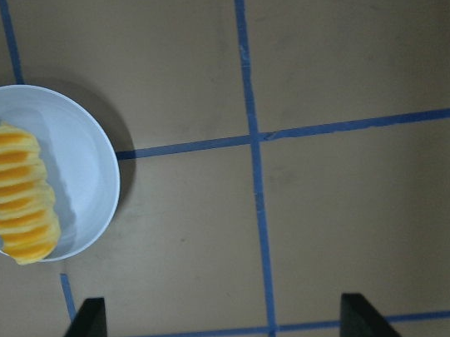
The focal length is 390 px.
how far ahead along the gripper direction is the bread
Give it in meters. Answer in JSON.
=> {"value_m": 0.246}
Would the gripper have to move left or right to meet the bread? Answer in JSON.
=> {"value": "left"}
